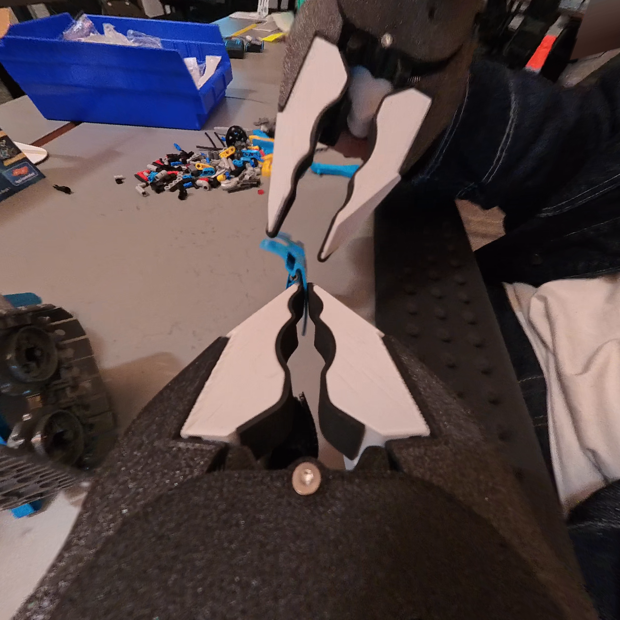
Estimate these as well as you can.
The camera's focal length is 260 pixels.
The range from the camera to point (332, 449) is 169 mm.
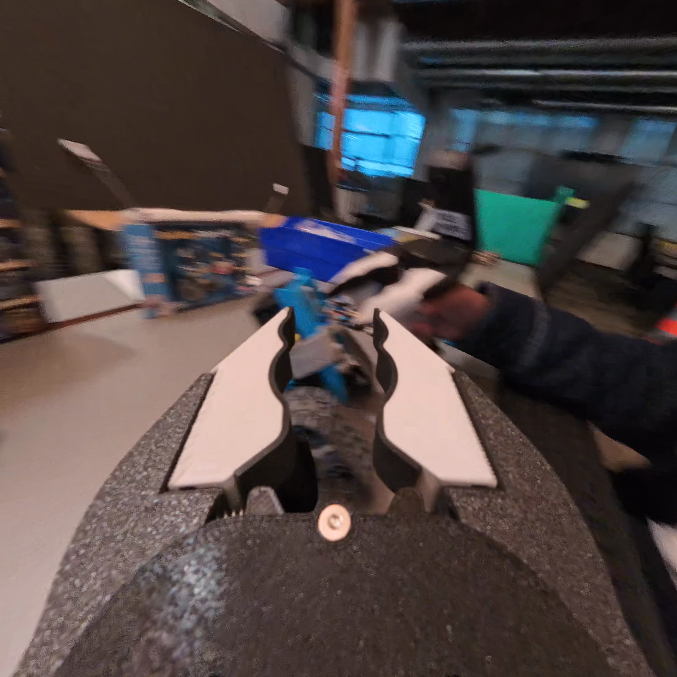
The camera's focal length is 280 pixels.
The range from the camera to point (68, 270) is 1570 mm.
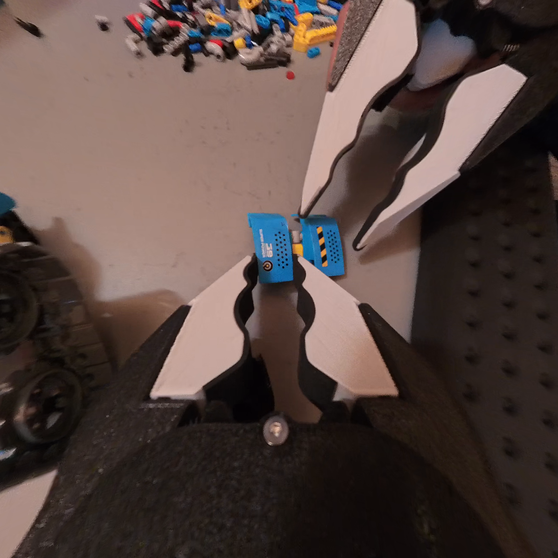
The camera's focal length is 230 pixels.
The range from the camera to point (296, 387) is 146 mm.
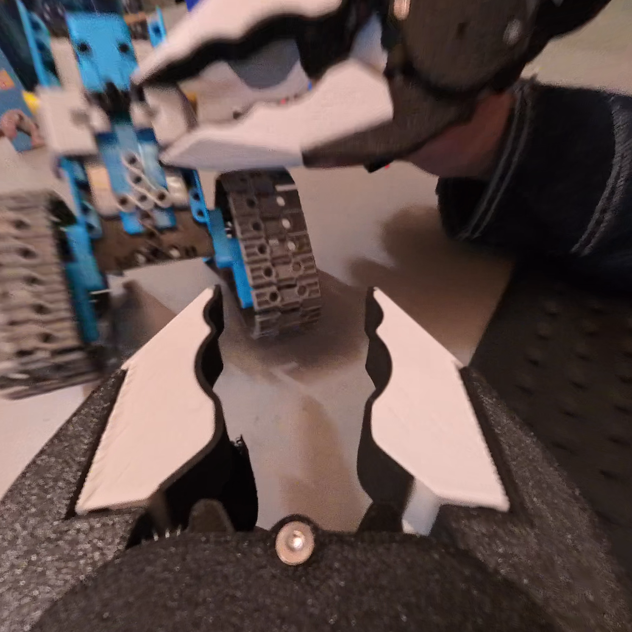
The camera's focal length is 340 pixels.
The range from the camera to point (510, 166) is 209 mm.
